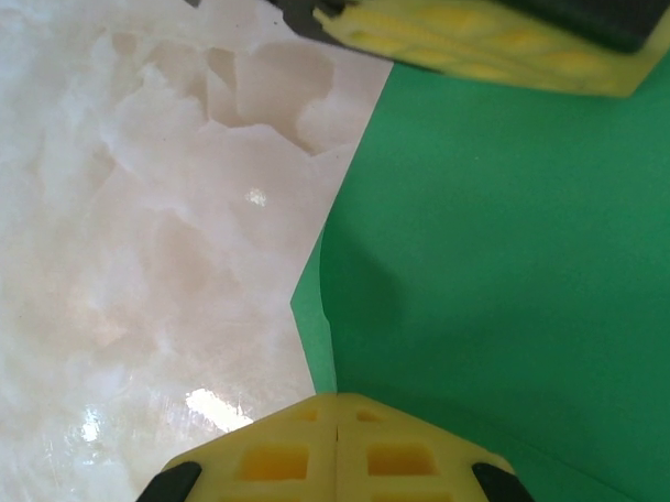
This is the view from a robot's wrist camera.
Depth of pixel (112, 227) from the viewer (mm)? It's about 130 mm away.
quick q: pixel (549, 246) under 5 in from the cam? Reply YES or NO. YES.
